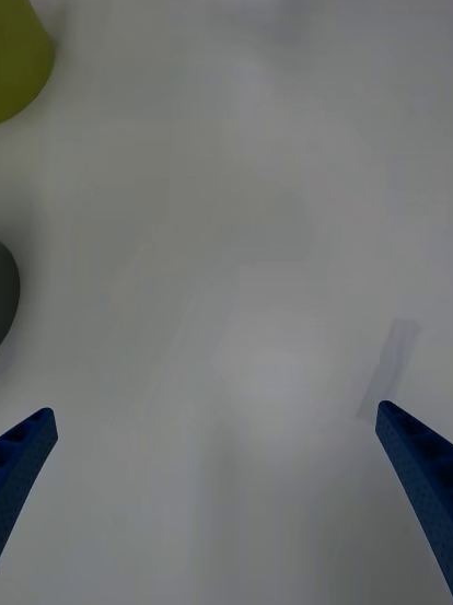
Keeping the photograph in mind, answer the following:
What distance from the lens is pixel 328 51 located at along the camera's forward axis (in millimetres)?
437

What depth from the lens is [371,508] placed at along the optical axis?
30.3cm

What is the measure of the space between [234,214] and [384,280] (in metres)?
0.145

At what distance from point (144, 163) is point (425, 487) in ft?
1.311

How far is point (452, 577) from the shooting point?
0.095 meters

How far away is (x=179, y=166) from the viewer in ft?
1.401

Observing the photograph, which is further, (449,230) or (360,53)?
(360,53)

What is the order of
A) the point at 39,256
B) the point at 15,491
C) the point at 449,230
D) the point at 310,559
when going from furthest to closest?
the point at 39,256
the point at 449,230
the point at 310,559
the point at 15,491

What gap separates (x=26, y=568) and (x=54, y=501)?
0.171ft

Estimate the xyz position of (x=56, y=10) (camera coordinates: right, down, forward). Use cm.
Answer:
(-21.2, -36.5, 52.4)

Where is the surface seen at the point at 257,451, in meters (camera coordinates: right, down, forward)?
(0.024, 0.114, 0.332)

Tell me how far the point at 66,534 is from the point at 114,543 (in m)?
0.042

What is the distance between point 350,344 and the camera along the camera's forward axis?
345 millimetres

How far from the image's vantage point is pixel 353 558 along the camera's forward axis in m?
0.294

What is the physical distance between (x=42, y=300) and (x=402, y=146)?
36.8cm

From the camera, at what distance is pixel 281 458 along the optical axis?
1.072 ft

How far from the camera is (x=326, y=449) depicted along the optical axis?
0.323 m

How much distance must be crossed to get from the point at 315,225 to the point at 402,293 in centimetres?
9.3

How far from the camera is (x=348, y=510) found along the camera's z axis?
305 mm

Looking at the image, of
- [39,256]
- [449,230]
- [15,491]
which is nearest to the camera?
[15,491]

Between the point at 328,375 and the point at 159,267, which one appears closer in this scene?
the point at 328,375

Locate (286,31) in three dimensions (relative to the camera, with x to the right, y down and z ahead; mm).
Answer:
(64, -290, 453)

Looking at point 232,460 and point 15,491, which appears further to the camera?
point 232,460
